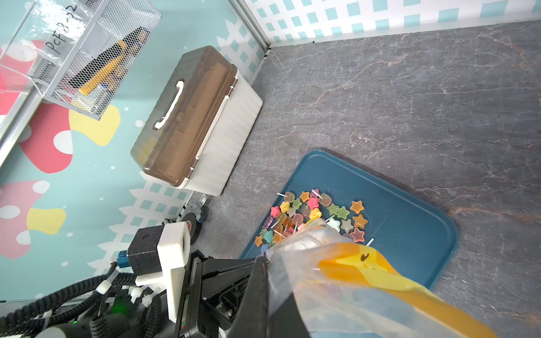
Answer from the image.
Q: Camera-to-point at x=271, y=135 range?
A: The point at x=271, y=135 sits about 21.0 inches away.
Q: Given the point at x=109, y=166 and the point at x=58, y=33, return the one closer to the camera.
A: Going with the point at x=58, y=33.
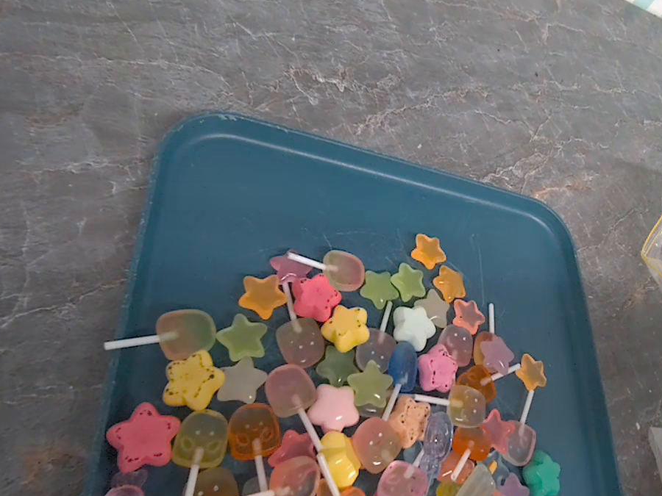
Q: Camera-to-point at x=18, y=139 range?
A: The point at x=18, y=139 sits about 10.5 inches away.
Q: Given the point at x=256, y=414 and the point at x=605, y=161, return the one closer to the camera.
A: Going with the point at x=256, y=414.
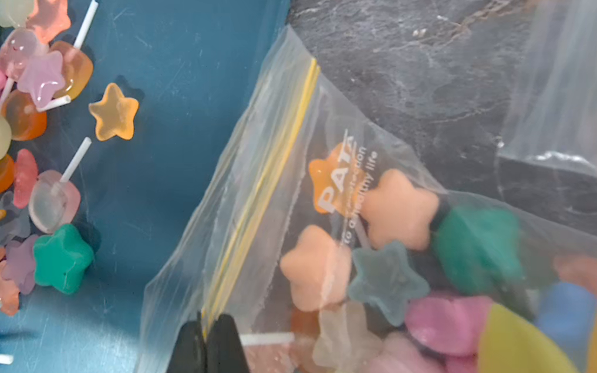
Q: Camera-to-point at x=435, y=195 range?
A: The point at x=435, y=195 sits about 5.5 inches away.
